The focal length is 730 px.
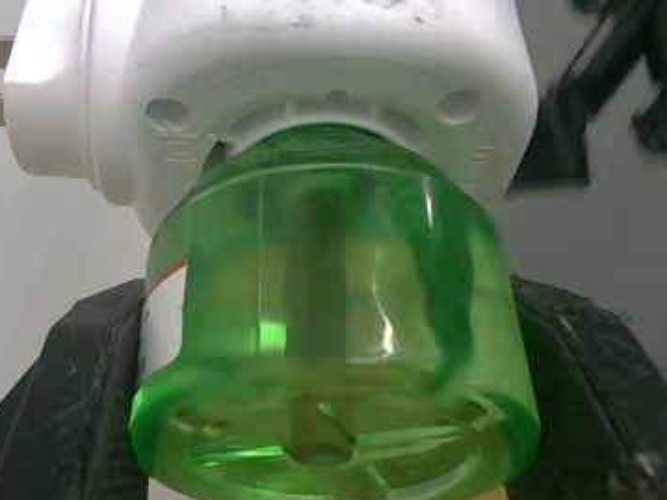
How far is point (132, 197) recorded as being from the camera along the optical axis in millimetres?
96

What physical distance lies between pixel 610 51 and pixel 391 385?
113 mm

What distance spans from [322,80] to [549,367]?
38mm

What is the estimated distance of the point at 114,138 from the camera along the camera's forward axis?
90 millimetres

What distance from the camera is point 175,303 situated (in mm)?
71

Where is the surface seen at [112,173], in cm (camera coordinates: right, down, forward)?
(-2.9, -1.0, 9.3)

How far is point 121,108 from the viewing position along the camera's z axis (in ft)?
0.284

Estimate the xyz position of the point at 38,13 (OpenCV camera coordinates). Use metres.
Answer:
(-0.039, -0.031, 0.093)

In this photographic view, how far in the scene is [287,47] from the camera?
7.7 cm

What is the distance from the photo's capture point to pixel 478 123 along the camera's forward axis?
8.9 cm

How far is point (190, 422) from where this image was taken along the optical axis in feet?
0.225

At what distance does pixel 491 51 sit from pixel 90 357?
5.4 cm

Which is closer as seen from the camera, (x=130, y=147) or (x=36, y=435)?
(x=36, y=435)

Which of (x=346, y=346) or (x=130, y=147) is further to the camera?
(x=130, y=147)

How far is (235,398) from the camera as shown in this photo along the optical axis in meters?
0.066

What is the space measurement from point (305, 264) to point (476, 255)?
0.057 ft

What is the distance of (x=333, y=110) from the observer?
3.29 inches

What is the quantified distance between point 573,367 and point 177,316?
0.124 feet

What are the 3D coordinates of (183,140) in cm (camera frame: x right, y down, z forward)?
(-1.8, -1.3, 8.6)
